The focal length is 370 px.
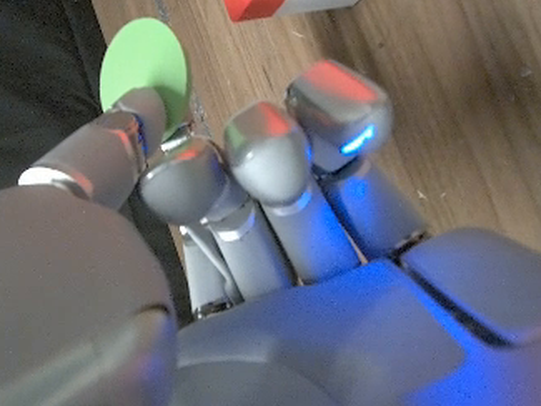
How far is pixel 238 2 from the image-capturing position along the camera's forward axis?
0.168 m

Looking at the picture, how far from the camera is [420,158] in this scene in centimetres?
21.0

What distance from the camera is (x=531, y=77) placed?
0.528 feet

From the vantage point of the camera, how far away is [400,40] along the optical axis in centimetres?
19.8

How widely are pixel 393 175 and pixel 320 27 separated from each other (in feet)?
0.315

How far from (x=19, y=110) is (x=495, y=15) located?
2.128ft

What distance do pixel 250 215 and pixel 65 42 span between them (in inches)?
26.68

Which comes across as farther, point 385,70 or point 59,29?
point 59,29

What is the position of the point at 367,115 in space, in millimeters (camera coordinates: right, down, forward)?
(20, -17, 81)

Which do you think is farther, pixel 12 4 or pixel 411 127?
pixel 12 4

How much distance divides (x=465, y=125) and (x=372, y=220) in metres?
0.119

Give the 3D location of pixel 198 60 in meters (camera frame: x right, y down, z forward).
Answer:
(-0.076, -0.136, 0.376)

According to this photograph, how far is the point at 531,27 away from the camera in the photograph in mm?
156

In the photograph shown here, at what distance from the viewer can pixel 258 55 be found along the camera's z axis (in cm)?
29.5

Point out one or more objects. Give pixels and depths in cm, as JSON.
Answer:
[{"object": "disc", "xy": [143, 67], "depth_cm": 12.1}]

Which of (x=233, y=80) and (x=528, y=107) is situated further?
(x=233, y=80)

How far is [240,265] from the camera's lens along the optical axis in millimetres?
101

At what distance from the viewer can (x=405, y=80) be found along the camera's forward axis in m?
0.203
